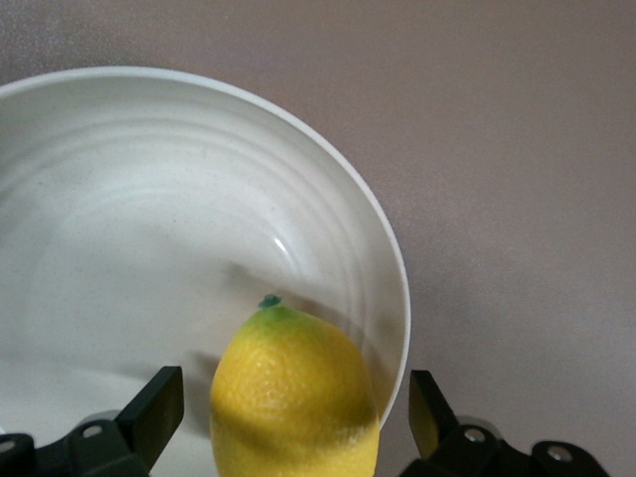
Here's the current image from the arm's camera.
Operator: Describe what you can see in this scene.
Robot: A yellow lemon with a green tip sits between two black gripper fingers at the bottom of the view. Behind it is a round off-white dish with faint rings, partly cut off by the left edge. Both are set against a plain grayish-brown surface.
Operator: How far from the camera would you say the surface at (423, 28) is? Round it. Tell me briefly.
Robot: About 6 in.
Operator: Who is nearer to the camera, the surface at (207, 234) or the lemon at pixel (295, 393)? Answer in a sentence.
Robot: The lemon at pixel (295, 393) is nearer.
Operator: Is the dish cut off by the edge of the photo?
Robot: Yes, on the left side.
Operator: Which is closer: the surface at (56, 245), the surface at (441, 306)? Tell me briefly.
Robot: Looks like the surface at (56, 245).
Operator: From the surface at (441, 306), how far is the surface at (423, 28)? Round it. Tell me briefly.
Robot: About 5 in.
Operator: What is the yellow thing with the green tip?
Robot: It is a lemon.
